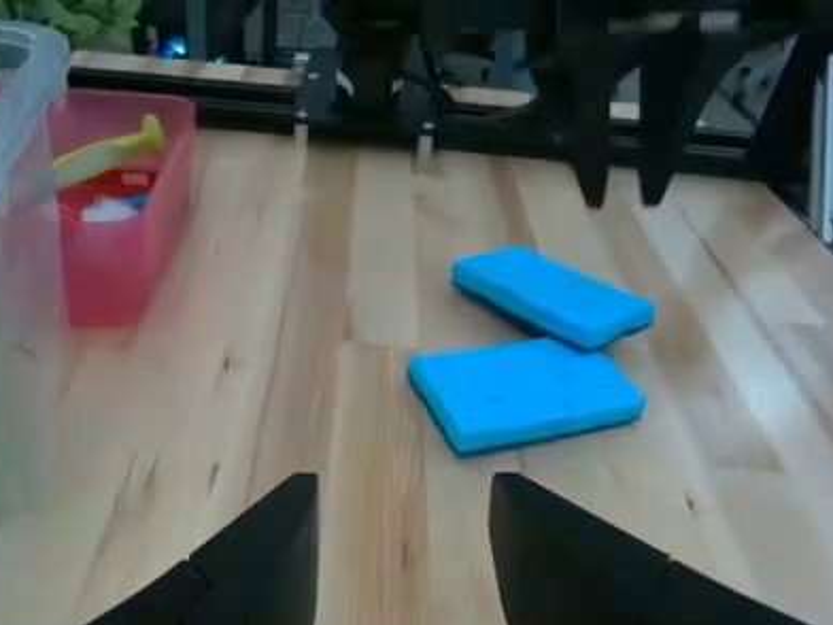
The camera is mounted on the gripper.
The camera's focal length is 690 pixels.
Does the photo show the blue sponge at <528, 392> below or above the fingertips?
Above.

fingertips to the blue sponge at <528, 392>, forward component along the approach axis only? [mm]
222 mm.

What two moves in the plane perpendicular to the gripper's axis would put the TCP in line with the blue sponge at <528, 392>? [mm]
Right: 78 mm, down: 62 mm.

